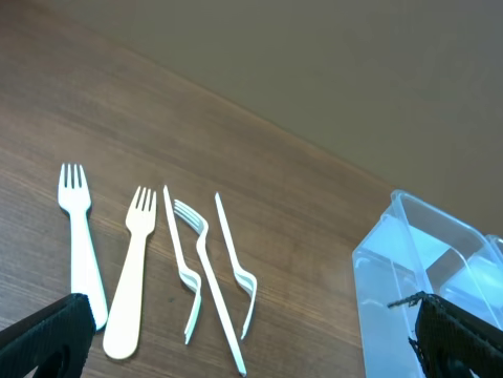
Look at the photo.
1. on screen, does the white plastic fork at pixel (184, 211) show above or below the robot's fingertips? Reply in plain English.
The white plastic fork at pixel (184, 211) appears above the robot's fingertips in the camera image.
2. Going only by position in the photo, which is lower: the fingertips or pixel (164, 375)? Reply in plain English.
In the photo, pixel (164, 375) appears lower than the fingertips.
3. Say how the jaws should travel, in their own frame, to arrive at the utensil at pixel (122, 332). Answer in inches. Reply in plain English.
The TCP reaches the utensil at pixel (122, 332) after a tool-frame translation of 3.6 in left, 4.7 in down and 3.8 in forward.
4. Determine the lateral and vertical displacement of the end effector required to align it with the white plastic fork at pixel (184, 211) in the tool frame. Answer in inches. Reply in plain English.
To line the gripper up with the white plastic fork at pixel (184, 211) in its own frame, it should move 2.9 in left and 4.0 in down.
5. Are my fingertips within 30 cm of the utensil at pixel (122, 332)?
Yes
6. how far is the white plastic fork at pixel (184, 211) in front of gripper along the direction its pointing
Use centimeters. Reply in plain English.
Projected onto the approach axis, the distance from the fingertips to the white plastic fork at pixel (184, 211) comes to 23.3 cm.
